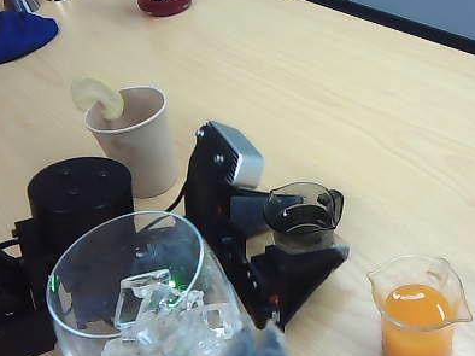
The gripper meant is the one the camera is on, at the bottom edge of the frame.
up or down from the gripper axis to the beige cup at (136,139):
Down.
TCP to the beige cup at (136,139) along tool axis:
35.7 centimeters.
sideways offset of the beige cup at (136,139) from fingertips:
15.8 centimeters left.
